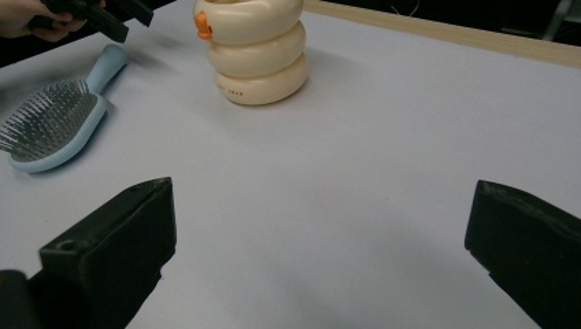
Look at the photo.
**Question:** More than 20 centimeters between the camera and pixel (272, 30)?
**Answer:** Yep.

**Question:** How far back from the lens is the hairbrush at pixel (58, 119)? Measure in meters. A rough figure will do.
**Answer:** 0.30 meters.

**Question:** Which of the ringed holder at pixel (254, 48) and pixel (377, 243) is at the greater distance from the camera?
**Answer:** The ringed holder at pixel (254, 48).

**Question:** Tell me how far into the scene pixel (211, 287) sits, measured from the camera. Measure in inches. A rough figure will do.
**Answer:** 7 inches.

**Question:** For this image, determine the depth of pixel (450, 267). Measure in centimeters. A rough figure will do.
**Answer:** 18 centimeters.

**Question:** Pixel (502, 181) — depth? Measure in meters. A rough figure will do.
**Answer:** 0.21 meters.

